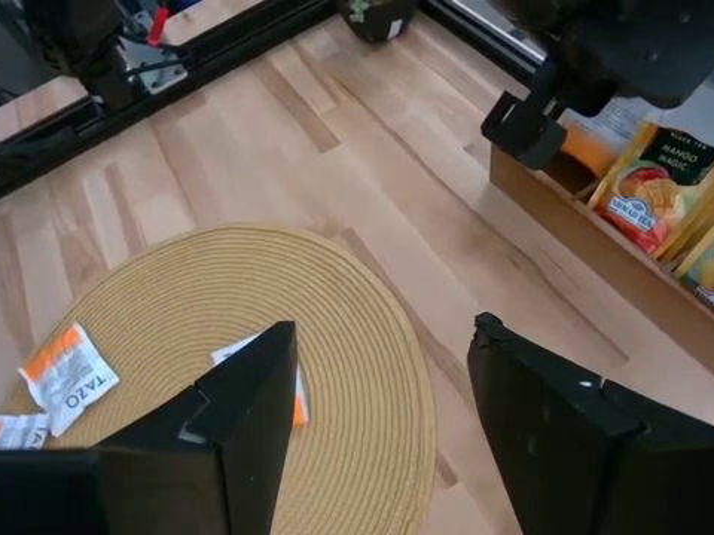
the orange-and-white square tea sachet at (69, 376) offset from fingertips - 24.6 cm to the left / 17.8 cm down / 25.1 cm forward.
